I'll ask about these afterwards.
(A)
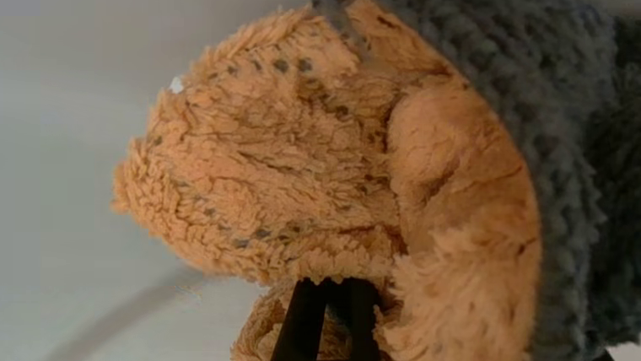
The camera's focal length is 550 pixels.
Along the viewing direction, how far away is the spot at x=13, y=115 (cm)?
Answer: Approximately 13.7 cm.
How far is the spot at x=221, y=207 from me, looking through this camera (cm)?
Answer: Maybe 10.3 cm.
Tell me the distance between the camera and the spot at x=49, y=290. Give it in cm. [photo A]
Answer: 14.8 cm.
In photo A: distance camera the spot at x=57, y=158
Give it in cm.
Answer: The spot at x=57, y=158 sits about 13.9 cm away.
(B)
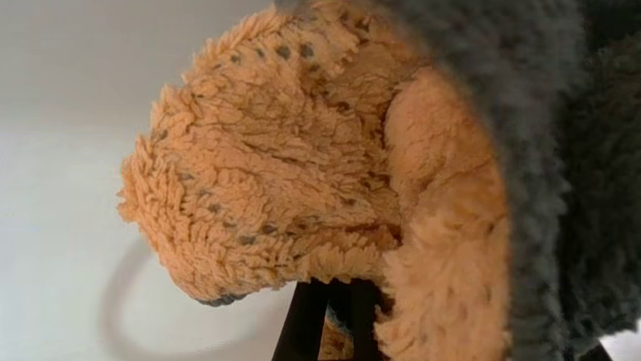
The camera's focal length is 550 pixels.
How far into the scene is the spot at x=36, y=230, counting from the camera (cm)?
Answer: Depth: 17.9 cm.
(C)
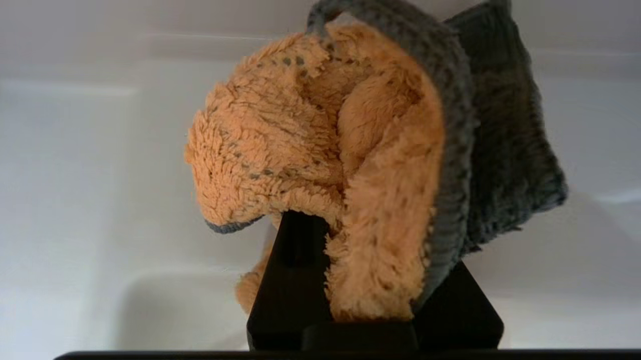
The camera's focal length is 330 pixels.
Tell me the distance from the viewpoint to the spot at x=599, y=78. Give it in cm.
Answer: Depth: 17.4 cm.
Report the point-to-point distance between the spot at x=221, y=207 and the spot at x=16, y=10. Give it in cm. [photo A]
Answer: ~7.1 cm
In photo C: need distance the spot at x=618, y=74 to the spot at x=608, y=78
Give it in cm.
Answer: That's roughly 0.6 cm.
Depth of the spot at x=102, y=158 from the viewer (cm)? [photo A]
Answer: Its depth is about 14.0 cm.
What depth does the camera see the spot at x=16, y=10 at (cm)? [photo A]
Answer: It's about 13.0 cm away.
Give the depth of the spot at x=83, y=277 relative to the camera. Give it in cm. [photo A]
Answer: About 14.8 cm.
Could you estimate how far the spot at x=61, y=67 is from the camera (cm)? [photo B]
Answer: About 16.8 cm.
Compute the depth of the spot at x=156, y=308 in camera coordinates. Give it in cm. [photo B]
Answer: The depth is 18.7 cm.
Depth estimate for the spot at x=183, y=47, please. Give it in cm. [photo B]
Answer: The spot at x=183, y=47 sits about 16.6 cm away.
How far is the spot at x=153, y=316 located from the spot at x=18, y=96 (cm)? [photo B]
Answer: Just about 7.9 cm.
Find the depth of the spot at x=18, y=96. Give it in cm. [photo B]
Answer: Close to 17.2 cm.
